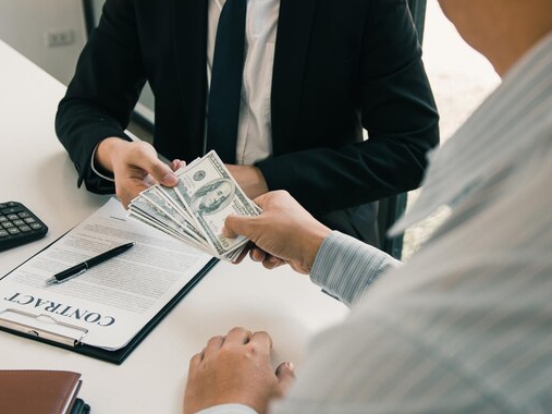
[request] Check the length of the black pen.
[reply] About 0.4 ft.
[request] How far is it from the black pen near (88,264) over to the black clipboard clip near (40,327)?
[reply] About 0.5 ft.
